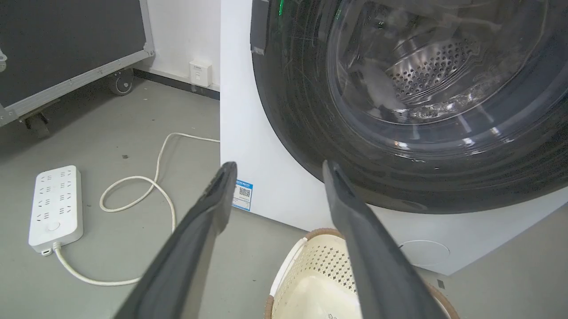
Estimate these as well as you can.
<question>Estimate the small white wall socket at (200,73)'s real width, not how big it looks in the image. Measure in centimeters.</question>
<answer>Close to 10.9 cm.</answer>
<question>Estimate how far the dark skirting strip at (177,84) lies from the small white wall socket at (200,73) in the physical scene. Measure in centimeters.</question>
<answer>Around 19.0 cm, point to point.</answer>
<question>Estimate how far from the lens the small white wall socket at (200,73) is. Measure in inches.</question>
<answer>Roughly 38.4 in.</answer>
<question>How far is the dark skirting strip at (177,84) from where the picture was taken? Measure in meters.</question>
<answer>Approximately 1.081 m.</answer>
